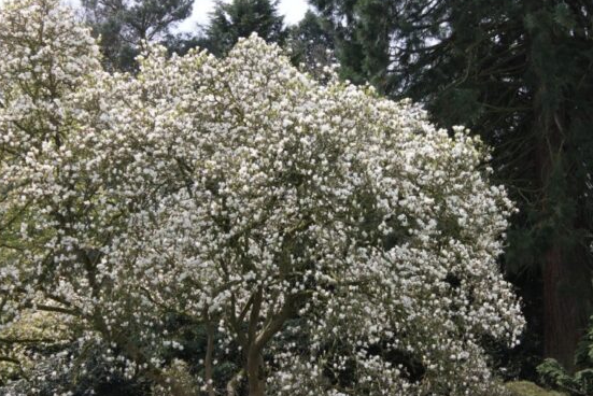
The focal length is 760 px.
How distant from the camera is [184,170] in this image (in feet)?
22.8

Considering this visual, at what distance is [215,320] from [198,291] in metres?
1.50

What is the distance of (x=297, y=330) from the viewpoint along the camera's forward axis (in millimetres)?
11882

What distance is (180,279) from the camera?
7005 mm

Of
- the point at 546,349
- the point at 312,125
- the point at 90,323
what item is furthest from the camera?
the point at 546,349

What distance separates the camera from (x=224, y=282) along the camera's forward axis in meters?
7.00

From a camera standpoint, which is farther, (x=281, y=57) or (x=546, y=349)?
(x=546, y=349)

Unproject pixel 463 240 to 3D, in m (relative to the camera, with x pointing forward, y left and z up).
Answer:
(7.64, -1.69, -0.43)

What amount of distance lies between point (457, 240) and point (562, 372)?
397cm

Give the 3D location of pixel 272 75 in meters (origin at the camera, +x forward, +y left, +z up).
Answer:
(7.19, 0.23, 1.16)

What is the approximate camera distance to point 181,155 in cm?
675

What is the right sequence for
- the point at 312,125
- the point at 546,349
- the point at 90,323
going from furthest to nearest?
1. the point at 546,349
2. the point at 90,323
3. the point at 312,125

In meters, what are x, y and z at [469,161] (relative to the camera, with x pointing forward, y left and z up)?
(7.16, -1.64, 0.34)

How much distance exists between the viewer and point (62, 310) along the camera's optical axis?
308 inches

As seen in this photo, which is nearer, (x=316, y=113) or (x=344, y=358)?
(x=316, y=113)

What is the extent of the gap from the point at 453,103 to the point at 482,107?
473 millimetres

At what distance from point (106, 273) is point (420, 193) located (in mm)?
3010

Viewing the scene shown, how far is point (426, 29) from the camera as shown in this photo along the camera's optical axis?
13659 millimetres

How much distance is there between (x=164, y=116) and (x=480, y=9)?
298 inches

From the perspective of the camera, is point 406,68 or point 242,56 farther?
point 406,68

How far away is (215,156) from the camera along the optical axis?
21.9 feet

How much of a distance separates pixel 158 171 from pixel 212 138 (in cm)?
59

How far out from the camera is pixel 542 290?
15068mm
